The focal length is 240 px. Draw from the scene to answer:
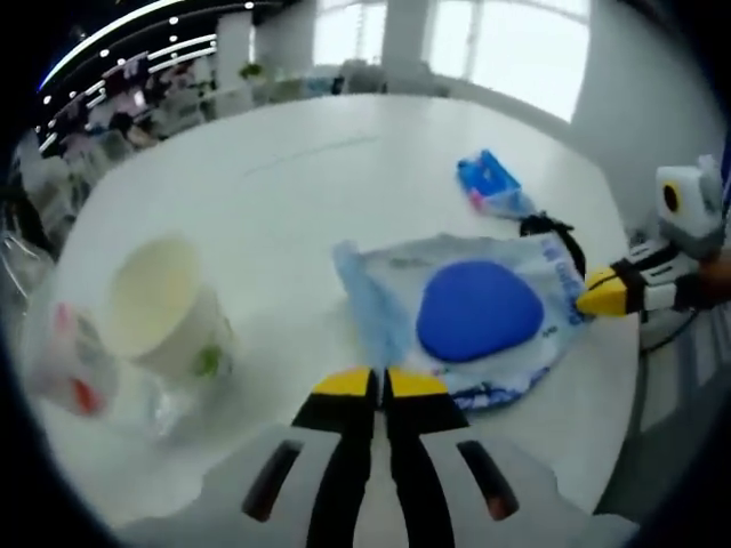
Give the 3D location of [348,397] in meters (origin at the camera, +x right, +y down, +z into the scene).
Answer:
(-0.010, 0.049, 0.083)

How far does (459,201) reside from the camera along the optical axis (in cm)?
29.6

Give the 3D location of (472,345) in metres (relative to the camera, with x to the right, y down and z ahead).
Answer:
(0.059, 0.047, 0.136)

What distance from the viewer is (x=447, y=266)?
172 millimetres

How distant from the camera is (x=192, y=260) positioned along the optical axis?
0.290 feet

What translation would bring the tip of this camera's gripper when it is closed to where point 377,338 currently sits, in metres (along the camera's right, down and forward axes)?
(0.004, -0.012, 0.005)

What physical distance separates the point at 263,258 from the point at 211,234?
0.262ft

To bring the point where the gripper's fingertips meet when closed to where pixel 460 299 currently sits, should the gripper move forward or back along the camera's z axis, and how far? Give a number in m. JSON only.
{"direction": "forward", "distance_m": 0.031}

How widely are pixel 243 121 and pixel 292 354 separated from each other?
28.71 inches

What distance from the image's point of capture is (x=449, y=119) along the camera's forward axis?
28.28 inches

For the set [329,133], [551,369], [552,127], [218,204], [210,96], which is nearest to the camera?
[551,369]

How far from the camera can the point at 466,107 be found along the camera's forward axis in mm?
1143

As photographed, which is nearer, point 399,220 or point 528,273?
point 528,273

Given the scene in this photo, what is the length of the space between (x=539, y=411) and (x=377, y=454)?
118 mm

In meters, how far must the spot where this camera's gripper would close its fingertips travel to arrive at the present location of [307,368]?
0.044

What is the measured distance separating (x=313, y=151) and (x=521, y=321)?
15.25 inches

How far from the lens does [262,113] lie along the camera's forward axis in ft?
2.021

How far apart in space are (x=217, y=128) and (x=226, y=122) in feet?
0.194

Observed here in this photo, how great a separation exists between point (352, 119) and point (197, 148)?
1.324 ft

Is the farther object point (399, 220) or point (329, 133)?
point (329, 133)

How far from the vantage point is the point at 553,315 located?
0.521ft

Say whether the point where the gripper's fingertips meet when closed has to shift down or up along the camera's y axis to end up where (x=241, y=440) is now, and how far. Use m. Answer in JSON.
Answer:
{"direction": "down", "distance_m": 0.050}

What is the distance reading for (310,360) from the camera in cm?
14.3

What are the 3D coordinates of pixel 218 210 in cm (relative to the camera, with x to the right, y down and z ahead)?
(-18.7, -6.9, 24.1)

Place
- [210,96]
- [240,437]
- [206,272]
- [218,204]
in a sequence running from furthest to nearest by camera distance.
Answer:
[210,96] > [218,204] > [206,272] > [240,437]

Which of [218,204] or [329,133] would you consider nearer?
[218,204]

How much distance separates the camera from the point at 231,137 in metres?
0.443
